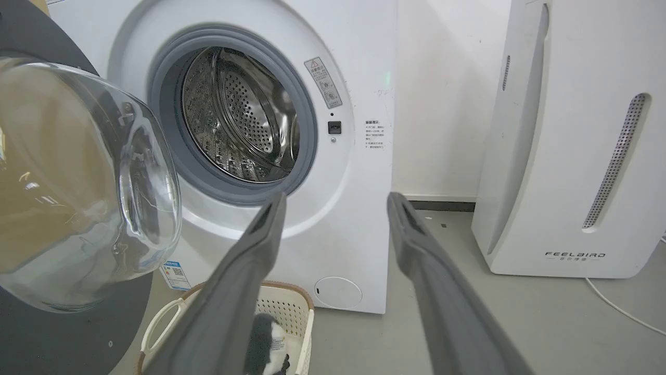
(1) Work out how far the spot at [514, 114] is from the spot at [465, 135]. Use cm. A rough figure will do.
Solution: Approximately 30 centimeters.
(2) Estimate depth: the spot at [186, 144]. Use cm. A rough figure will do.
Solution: Approximately 57 centimeters.
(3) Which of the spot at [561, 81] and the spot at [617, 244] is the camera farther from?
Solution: The spot at [617, 244].
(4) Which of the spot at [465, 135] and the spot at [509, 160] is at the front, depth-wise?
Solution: The spot at [509, 160].
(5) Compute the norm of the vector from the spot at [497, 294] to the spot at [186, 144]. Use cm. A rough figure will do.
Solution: Approximately 87 centimeters.
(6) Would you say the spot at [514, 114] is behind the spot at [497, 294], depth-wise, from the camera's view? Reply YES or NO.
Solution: NO.
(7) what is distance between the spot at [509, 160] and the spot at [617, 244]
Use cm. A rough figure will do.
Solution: Approximately 35 centimeters.
